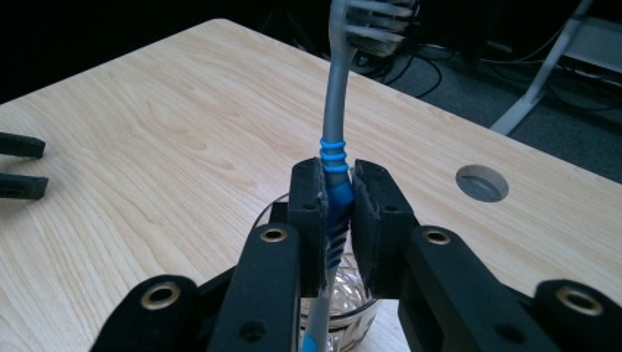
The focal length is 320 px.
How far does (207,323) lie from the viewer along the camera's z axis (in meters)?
0.063

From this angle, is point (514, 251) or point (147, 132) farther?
point (147, 132)

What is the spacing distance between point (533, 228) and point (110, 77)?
22.67 inches

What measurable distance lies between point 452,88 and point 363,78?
1.307 meters

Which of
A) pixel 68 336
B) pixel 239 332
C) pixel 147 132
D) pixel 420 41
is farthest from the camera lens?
pixel 420 41

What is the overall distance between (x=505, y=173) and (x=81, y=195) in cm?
43.5

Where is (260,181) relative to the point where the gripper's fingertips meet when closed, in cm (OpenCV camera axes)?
(-6.0, -0.1, 21.8)

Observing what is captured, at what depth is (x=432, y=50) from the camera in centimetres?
181.7

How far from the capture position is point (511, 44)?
172.3cm

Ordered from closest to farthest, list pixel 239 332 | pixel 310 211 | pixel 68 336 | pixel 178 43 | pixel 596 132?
pixel 239 332, pixel 310 211, pixel 68 336, pixel 178 43, pixel 596 132

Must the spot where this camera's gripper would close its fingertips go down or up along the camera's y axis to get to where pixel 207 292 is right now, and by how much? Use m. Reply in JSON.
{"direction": "down", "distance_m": 0.017}

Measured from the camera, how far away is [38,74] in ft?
2.327

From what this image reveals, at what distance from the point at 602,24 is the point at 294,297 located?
1.584m

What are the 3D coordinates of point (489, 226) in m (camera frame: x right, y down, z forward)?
(0.160, 0.046, 0.284)

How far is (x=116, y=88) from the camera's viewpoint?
1.506 ft

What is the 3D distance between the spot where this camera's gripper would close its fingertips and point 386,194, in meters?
0.030

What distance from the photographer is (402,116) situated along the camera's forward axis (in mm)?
393

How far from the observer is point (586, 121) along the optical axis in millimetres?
1365

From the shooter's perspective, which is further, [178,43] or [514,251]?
[178,43]

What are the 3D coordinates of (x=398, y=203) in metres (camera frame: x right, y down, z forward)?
(0.022, 0.007, 0.081)

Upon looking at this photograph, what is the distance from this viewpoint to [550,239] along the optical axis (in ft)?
0.897

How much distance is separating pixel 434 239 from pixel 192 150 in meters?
0.336

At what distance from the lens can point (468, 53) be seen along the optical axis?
1.571 meters

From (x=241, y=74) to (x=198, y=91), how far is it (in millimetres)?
69

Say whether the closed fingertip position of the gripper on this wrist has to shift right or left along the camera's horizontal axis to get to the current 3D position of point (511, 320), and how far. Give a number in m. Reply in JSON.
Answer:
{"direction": "right", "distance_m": 0.023}

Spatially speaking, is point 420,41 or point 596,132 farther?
point 420,41

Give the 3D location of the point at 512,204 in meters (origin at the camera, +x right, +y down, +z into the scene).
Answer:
(0.191, 0.027, 0.299)
